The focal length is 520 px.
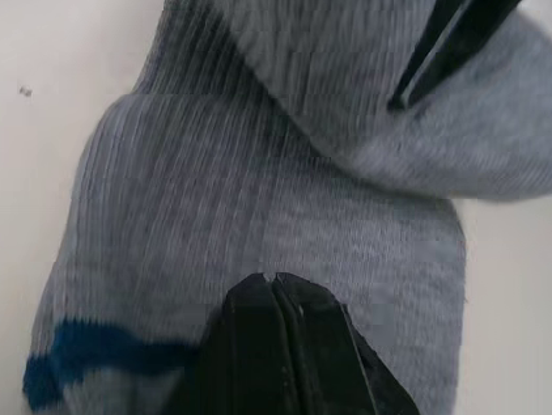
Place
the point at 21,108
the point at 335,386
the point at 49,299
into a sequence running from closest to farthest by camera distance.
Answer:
1. the point at 335,386
2. the point at 49,299
3. the point at 21,108

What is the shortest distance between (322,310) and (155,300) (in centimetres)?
3.3

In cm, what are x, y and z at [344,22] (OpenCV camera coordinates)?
(0.9, -2.5, 7.4)

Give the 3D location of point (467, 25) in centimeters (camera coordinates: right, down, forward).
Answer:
(2.7, -2.6, 7.8)

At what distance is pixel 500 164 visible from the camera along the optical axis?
10.8 cm

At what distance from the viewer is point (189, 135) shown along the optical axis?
0.356ft

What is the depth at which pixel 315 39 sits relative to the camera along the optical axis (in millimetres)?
75

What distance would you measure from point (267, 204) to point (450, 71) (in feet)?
0.14

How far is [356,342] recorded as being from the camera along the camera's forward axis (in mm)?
71

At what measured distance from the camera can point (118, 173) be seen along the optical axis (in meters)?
0.10

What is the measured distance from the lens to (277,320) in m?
0.07

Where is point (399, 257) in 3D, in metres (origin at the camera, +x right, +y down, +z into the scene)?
(0.025, 0.010, 0.110)

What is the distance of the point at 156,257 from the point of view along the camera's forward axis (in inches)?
3.76

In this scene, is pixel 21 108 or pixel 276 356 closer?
pixel 276 356

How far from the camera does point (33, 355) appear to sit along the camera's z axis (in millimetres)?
86

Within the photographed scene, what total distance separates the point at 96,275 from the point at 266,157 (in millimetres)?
44

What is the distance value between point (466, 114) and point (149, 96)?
64 millimetres

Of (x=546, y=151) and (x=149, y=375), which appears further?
(x=546, y=151)

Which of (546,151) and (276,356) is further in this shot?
(546,151)

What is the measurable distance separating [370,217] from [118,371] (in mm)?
61

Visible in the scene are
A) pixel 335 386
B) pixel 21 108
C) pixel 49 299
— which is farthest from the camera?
pixel 21 108

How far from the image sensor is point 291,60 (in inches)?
3.16
